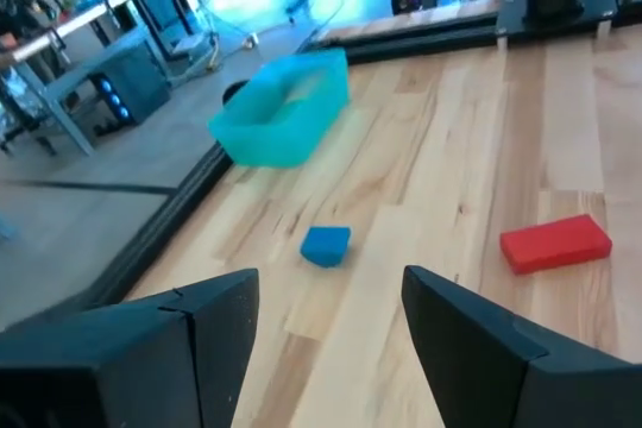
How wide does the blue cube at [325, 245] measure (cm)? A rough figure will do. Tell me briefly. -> Edge to edge, the blue cube at [325, 245] spans 4 cm.
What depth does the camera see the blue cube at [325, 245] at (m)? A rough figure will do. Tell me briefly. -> The blue cube at [325, 245] lies at roughly 0.33 m from the camera.
